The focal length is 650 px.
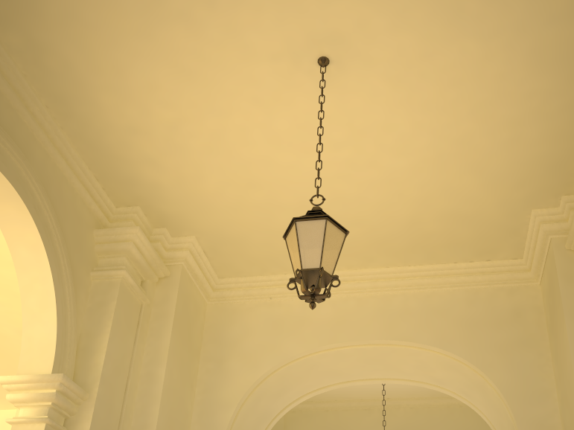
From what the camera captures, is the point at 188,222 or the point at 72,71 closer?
the point at 72,71

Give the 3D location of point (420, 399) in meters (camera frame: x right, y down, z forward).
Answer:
(2.55, 3.50, 12.02)

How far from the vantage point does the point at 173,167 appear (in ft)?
24.1

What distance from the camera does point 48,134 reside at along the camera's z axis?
272 inches

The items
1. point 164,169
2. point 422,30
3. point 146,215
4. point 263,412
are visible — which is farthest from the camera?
point 263,412

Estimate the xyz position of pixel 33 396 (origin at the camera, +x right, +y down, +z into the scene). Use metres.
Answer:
(-2.43, 1.73, 6.16)

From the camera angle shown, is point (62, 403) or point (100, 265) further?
point (100, 265)

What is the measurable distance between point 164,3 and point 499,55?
9.42ft

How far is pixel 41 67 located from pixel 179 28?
1.41 meters

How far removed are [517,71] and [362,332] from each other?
3.74 meters

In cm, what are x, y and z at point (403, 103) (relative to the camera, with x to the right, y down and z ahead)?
(111, -104, 642)

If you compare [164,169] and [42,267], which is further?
[164,169]

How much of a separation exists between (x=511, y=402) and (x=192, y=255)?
14.2 feet

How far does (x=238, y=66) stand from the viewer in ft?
20.4

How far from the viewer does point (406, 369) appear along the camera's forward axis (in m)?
8.76

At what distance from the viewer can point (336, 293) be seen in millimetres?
8709

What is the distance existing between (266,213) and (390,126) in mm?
1961

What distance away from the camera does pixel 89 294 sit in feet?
24.1

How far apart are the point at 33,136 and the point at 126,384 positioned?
275 cm

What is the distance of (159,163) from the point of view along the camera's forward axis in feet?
24.0

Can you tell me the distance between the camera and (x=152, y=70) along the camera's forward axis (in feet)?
20.8

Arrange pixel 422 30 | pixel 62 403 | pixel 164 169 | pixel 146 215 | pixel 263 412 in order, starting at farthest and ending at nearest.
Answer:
pixel 263 412
pixel 146 215
pixel 164 169
pixel 62 403
pixel 422 30

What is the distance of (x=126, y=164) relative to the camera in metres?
7.36
